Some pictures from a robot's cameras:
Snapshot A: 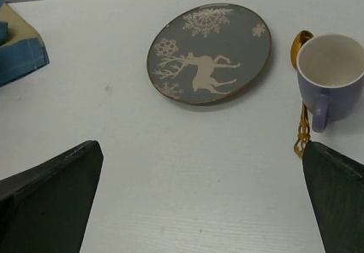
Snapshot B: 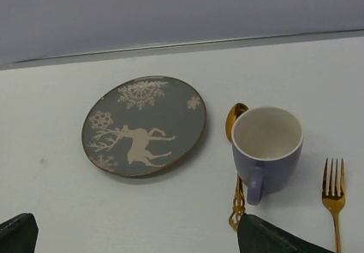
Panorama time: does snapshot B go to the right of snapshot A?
yes
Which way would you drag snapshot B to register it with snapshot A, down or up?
up
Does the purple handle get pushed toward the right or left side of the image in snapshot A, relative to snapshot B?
right
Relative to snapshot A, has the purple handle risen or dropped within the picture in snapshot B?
dropped
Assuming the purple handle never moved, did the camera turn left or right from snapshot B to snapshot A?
left
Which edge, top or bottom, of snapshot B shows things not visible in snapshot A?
top
